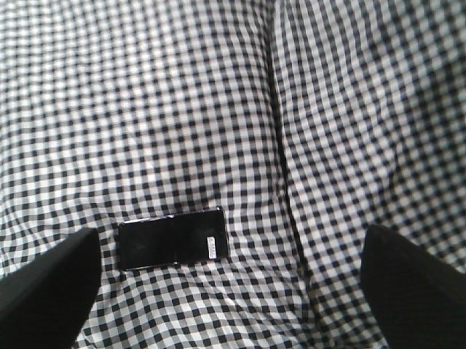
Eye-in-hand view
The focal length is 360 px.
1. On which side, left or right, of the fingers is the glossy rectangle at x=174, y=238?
From the hand's current position, the glossy rectangle at x=174, y=238 is to the left.
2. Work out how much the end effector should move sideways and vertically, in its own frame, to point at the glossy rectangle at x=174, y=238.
To center the glossy rectangle at x=174, y=238 on the tool axis, the gripper moves 8.8 centimeters to the left and 23.3 centimeters down.
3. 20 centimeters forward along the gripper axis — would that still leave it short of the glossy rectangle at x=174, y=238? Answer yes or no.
yes
